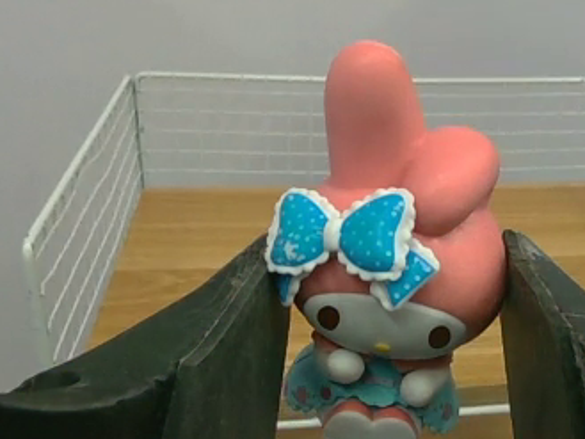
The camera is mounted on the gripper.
**Ranking the spot at pixel [160, 427] and the pink bunny-eared figurine near [390, 269] by distance from the camera, which comes out farther?**
pink bunny-eared figurine near [390, 269]

**Which is at a greater distance from the camera, the spot at pixel [392, 303] or the spot at pixel [144, 255]?**
spot at pixel [144, 255]

**need distance the spot at pixel [557, 295] to the pink bunny-eared figurine near [390, 269]
I need it in mm. Number only.**
26

**Check: the spot at pixel [258, 34] nearer than 1500 mm to camera?**
yes

